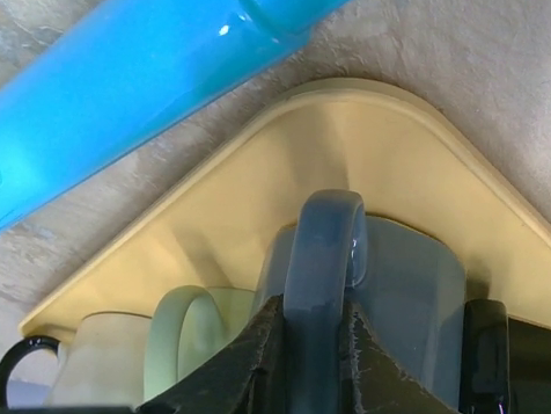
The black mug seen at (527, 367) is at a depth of 19.4 cm.
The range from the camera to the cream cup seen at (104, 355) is 27.3 cm.
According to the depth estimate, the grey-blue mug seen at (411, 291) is 15.8 cm from the camera.
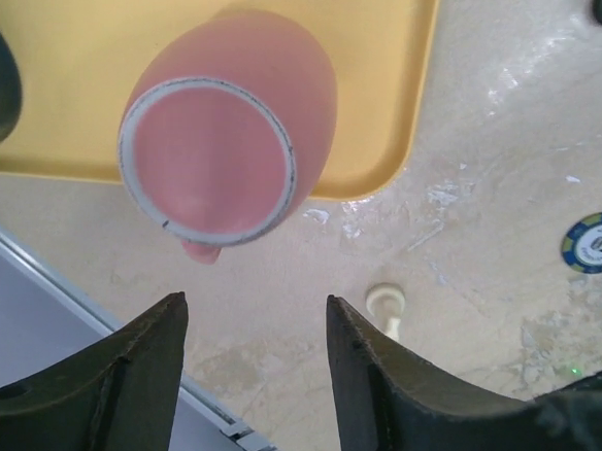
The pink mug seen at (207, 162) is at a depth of 12.8 cm.
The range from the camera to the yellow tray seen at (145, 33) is 21.5 cm.
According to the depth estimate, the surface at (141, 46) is 21.9 cm from the camera.
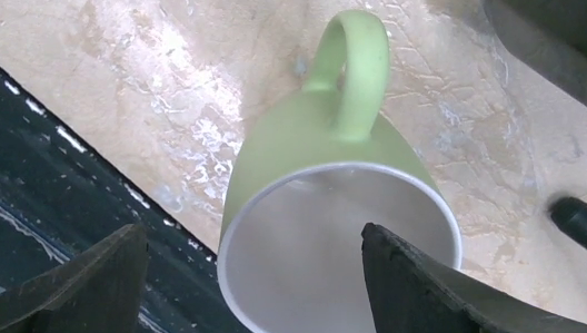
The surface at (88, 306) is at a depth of 9.6 cm.
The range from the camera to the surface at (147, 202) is 26.1 cm.
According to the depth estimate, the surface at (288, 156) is 15.2 cm from the camera.
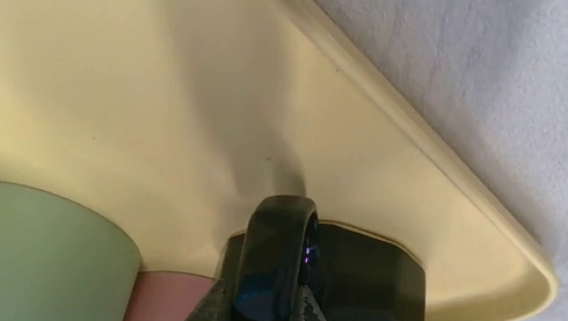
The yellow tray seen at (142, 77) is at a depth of 12.9 cm.
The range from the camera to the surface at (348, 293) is 15.6 cm.
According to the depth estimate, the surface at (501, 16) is 10.3 cm from the camera.
